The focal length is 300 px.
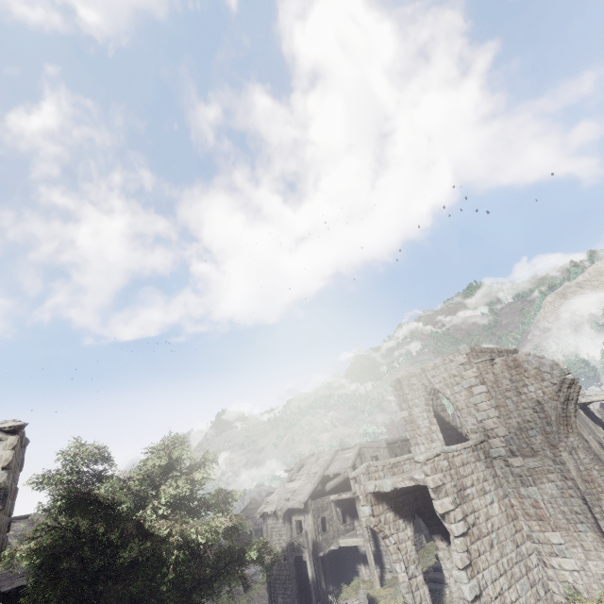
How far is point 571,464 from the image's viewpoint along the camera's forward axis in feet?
41.3

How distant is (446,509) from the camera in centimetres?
1180

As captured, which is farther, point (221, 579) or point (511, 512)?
point (511, 512)

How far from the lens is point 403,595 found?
41.7 ft

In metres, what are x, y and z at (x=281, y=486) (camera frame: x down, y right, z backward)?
(15.65, -1.72, -25.61)

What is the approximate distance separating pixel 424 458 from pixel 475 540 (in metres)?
3.38

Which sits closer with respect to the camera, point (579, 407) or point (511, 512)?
point (511, 512)

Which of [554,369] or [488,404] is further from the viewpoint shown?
[488,404]

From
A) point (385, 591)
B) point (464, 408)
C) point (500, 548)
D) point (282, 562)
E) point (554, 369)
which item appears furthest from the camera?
point (282, 562)

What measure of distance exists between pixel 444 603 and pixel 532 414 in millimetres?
10452

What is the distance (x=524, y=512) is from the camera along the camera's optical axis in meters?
13.6

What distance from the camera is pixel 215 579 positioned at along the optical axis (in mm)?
12352

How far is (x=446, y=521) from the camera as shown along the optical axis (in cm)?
1181

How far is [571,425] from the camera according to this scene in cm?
1302

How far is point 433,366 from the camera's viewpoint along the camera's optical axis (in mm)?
18062

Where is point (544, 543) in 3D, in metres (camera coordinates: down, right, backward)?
(10.27, 10.31, -12.86)

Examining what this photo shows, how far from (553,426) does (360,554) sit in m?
17.9

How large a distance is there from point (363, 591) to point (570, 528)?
10478mm

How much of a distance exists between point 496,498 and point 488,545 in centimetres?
224

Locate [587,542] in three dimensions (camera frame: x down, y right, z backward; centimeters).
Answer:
(960, 1141, -1207)

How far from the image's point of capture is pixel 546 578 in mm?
12664

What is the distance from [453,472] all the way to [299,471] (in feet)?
60.6

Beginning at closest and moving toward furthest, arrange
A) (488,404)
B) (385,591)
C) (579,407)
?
(488,404)
(385,591)
(579,407)
